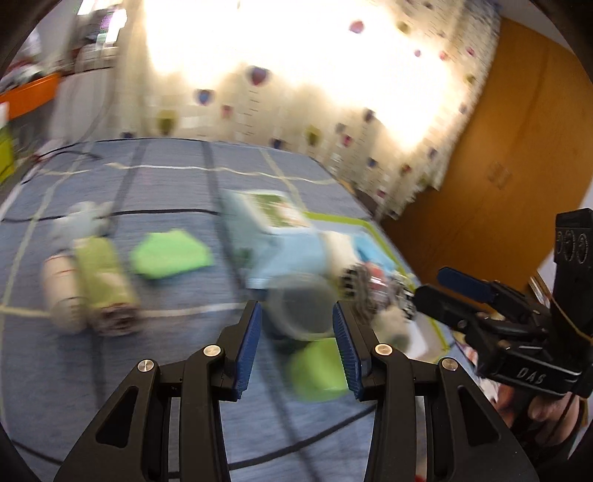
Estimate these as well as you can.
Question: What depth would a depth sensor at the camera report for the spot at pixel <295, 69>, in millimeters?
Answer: 505

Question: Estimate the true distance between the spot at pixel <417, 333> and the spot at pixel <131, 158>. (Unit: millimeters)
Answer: 618

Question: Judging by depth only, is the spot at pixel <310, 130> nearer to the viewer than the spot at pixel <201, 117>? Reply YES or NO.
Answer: NO

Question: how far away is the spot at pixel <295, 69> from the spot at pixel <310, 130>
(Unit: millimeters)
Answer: 230

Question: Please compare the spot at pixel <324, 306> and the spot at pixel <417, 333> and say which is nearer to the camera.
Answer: spot at pixel <324, 306>

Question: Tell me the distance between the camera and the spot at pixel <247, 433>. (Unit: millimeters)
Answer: 144

